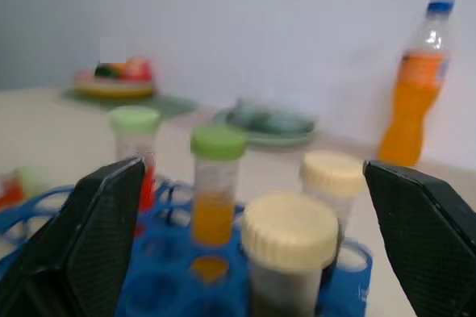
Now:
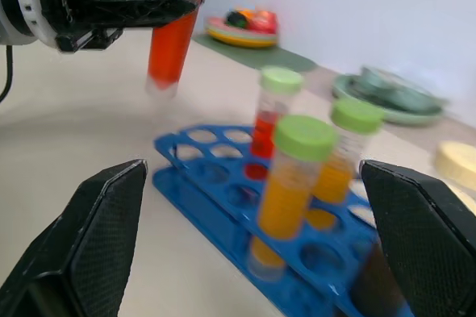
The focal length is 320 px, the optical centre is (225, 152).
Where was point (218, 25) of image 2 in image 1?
[86, 78]
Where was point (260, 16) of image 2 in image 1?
[133, 64]
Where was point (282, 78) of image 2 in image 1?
[136, 117]
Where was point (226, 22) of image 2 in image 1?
[94, 75]
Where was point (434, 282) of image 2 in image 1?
on the gripper
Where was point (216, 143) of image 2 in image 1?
hidden
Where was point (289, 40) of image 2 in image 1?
[166, 85]
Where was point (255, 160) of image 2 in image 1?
hidden
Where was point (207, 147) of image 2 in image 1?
hidden
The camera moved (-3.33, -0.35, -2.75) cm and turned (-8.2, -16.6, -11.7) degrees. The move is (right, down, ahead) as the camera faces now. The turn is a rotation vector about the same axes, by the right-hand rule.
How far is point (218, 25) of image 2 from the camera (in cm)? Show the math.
In image 1: (86, 78)
Lens distortion: small
With the camera's turn undone = (86, 78) rotated by (8.2, 16.6, 11.7) degrees = (204, 18)
Disparity in x = 204 - 218 = -14 px
Pixels from centre = 204 - 225 = -21 px
Depth = (focal length * move right - pixels from centre * move ahead) / disparity = (320 * (-3.33) - (-21) * (-2.75)) / (-14) = (-1065.6 - 57.75) / (-14) = -1123.35 / (-14) = 80.2 cm
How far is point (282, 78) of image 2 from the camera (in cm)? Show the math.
In image 1: (136, 117)
Lens distortion: small
With the camera's turn undone = (136, 117) rotated by (8.2, 16.6, 11.7) degrees = (243, 64)
Disparity in x = 243 - 282 = -39 px
Pixels from centre = 243 - 225 = 18 px
Depth = (focal length * move right - pixels from centre * move ahead) / disparity = (320 * (-3.33) - 18 * (-2.75)) / (-39) = (-1065.6 - (-49.5)) / (-39) = -1016.1 / (-39) = 26.1 cm
